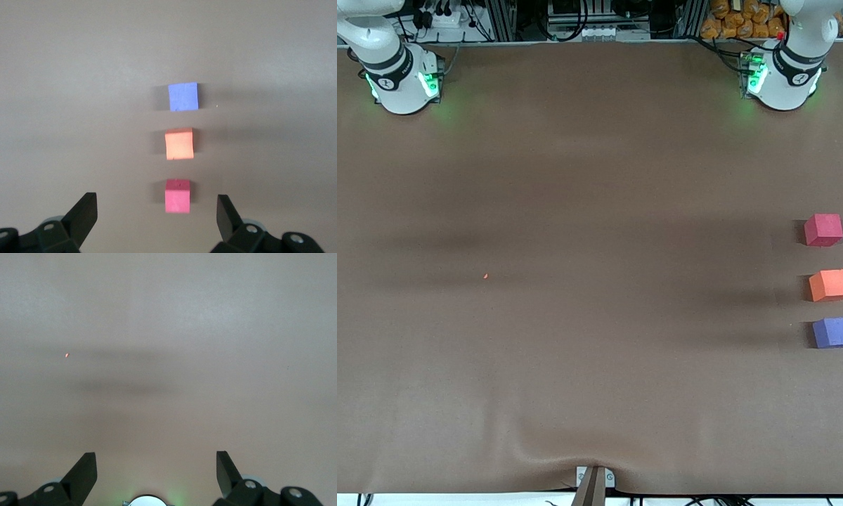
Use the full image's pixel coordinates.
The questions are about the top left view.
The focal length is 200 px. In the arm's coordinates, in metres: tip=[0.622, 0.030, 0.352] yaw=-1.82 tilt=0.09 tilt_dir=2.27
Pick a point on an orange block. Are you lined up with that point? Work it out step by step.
Orange block: at (179, 143)
Where the gripper would land: (172, 133)
Gap right in the picture ≈ 0.015 m
Gap up in the picture ≈ -0.022 m
Picture right, in the arm's axes = (cos(yaw), sin(yaw)) = (cos(-1.82), sin(-1.82)) = (-0.247, -0.969)
Picture up, in the arm's axes = (-sin(yaw), cos(yaw)) = (0.969, -0.247)
Move = gap right · picture right + gap up · picture up = 0.015 · (-0.247, -0.969) + (-0.022) · (0.969, -0.247) = (-0.025, -0.009) m
Target = tip + move = (0.622, 0.030) + (-0.025, -0.009) = (0.597, 0.021) m
Distance to move = √((-0.025)² + (-0.009)²) = 0.027 m
Lined up (within 0.02 m)? 0.027 ≥ 0.02, so no
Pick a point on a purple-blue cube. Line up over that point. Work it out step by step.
Purple-blue cube: at (182, 96)
Where the gripper would land: (172, 133)
Gap right in the picture ≈ 0.024 m
Gap up in the picture ≈ 0.085 m
Picture right, in the arm's axes = (cos(yaw), sin(yaw)) = (cos(-1.82), sin(-1.82)) = (-0.247, -0.969)
Picture up, in the arm's axes = (-sin(yaw), cos(yaw)) = (0.969, -0.247)
Move = gap right · picture right + gap up · picture up = 0.024 · (-0.247, -0.969) + 0.085 · (0.969, -0.247) = (0.076, -0.044) m
Target = tip + move = (0.622, 0.030) + (0.076, -0.044) = (0.698, -0.014) m
Distance to move = √(0.076² + (-0.044)²) = 0.088 m
Already lined up (within 0.02 m)? 0.088 ≥ 0.02, so no
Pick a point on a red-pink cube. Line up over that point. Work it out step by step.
Red-pink cube: at (177, 195)
Where the gripper would land: (172, 133)
Gap right in the picture ≈ 0.009 m
Gap up in the picture ≈ -0.152 m
Picture right, in the arm's axes = (cos(yaw), sin(yaw)) = (cos(-1.82), sin(-1.82)) = (-0.247, -0.969)
Picture up, in the arm's axes = (-sin(yaw), cos(yaw)) = (0.969, -0.247)
Move = gap right · picture right + gap up · picture up = 0.009 · (-0.247, -0.969) + (-0.152) · (0.969, -0.247) = (-0.150, 0.029) m
Target = tip + move = (0.622, 0.030) + (-0.150, 0.029) = (0.472, 0.059) m
Distance to move = √((-0.150)² + 0.029²) = 0.153 m
Already lined up (within 0.02 m)? 0.153 ≥ 0.02, so no
